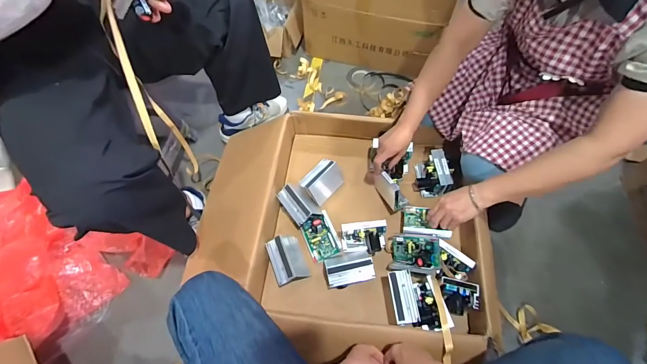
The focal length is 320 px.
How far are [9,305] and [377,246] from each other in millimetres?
961

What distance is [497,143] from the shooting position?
2.328ft

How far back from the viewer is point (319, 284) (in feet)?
2.660

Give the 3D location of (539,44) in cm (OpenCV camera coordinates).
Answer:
(42.5, -27.0, 62.6)

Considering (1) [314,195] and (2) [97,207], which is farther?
(1) [314,195]

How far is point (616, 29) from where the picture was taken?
1.710ft

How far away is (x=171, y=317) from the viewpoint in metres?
0.601

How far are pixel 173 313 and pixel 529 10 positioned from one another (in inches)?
35.53

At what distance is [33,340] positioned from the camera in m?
0.821

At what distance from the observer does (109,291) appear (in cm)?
96.9

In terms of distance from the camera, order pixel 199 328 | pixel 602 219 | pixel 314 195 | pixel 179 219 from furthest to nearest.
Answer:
pixel 602 219 > pixel 314 195 > pixel 179 219 > pixel 199 328

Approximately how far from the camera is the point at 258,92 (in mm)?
1090

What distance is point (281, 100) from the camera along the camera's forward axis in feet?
4.094

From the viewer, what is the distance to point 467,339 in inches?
26.37

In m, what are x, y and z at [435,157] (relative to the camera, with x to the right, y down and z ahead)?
(0.309, -0.069, 0.880)

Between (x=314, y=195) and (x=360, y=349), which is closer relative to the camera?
(x=360, y=349)

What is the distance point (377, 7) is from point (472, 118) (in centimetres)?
60.5

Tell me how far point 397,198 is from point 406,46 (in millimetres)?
682

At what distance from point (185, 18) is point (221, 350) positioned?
746 millimetres

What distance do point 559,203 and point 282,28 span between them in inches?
46.49

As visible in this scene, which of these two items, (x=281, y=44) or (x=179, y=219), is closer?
(x=179, y=219)

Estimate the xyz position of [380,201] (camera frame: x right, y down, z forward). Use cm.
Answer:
(16.3, 5.5, 90.8)

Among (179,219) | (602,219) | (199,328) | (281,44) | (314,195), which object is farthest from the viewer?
(281,44)
